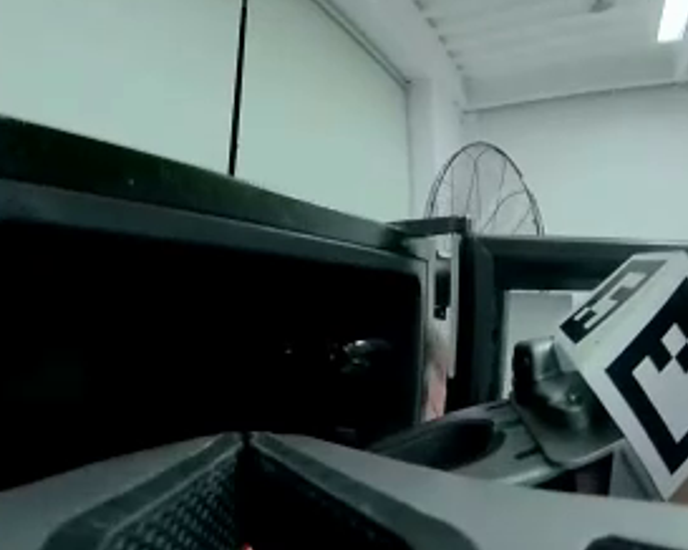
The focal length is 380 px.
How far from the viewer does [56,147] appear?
0.093 metres

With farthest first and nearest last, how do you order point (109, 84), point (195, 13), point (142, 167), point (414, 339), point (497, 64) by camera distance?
point (497, 64)
point (195, 13)
point (109, 84)
point (414, 339)
point (142, 167)

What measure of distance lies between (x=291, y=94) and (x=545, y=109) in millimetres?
2646

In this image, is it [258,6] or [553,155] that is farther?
[553,155]

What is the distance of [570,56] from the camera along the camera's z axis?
2792 millimetres

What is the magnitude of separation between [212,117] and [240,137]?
0.144 meters

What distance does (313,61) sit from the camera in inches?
68.72

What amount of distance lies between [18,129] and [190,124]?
1.226 m

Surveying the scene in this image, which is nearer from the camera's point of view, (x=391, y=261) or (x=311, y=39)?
(x=391, y=261)

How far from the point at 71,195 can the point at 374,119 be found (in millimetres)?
2391

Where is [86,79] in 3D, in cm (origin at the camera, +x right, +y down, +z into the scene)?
(-69.3, -55.8, 82.3)

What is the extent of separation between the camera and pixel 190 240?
140 mm

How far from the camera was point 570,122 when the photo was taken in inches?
121.10

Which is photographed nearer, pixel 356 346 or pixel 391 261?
pixel 391 261

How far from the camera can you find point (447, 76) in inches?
116.24

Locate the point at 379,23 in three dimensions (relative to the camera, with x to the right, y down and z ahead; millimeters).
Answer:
(277, -1511, 2099)

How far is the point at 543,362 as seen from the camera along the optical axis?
6.73 inches

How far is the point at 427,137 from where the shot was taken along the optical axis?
2705 millimetres

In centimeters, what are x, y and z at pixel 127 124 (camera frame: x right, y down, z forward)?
(-62.3, -45.1, 94.8)

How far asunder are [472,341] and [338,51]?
210.0cm

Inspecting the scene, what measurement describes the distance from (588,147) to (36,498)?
381.7cm

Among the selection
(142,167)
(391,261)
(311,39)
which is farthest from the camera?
(311,39)

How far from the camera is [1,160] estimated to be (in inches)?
3.12
